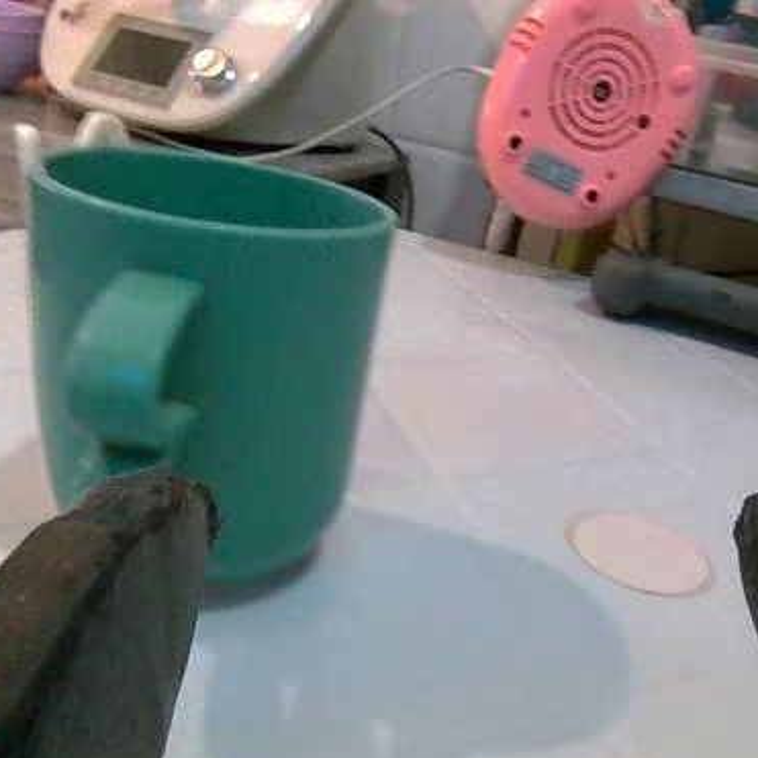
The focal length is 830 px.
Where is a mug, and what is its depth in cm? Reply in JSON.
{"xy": [203, 285], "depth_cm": 15.6}
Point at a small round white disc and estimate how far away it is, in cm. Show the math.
Pixel: (640, 552)
Endpoints: (572, 525), (707, 583)
Apparent size = √((707 − 572)² + (583 − 525)²) = 147 px
True size ≈ 4.7 cm
Depth = focal length × true size ÷ apparent size = 830 × 4.7 ÷ 147 = 26.5 cm
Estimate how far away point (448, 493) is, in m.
0.283
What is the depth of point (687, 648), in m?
0.231
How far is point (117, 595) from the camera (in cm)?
7.1
